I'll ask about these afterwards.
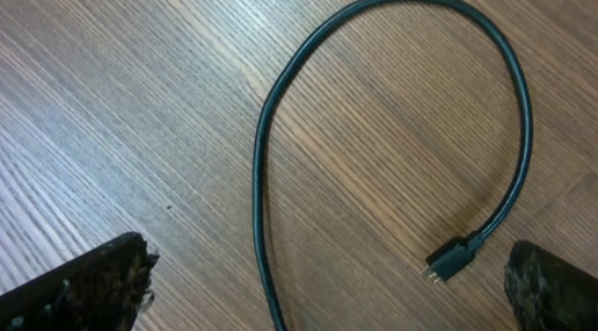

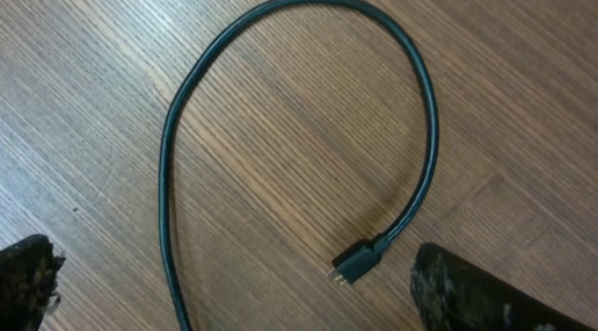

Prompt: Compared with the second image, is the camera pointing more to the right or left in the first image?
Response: Left.

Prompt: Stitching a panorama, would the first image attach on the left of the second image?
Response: Yes.

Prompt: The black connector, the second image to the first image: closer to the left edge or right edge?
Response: Right edge.

